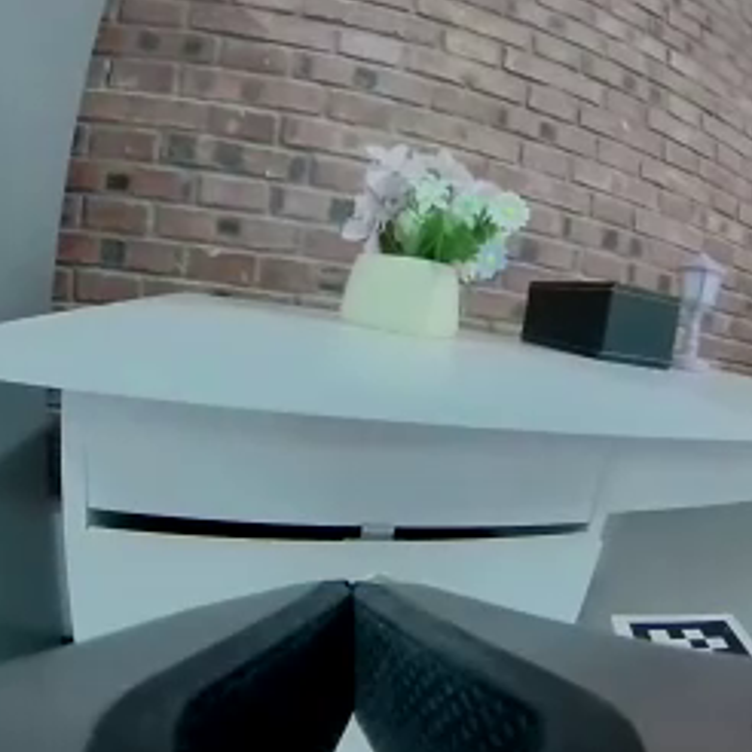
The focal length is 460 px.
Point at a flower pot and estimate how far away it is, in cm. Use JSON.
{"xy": [411, 298], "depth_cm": 45.9}
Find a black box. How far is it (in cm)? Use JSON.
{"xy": [622, 325], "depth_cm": 53.2}
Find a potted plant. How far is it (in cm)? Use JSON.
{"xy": [432, 227], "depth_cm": 43.5}
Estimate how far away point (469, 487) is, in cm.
25.3
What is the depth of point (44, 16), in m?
0.410
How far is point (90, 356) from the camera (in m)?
0.154
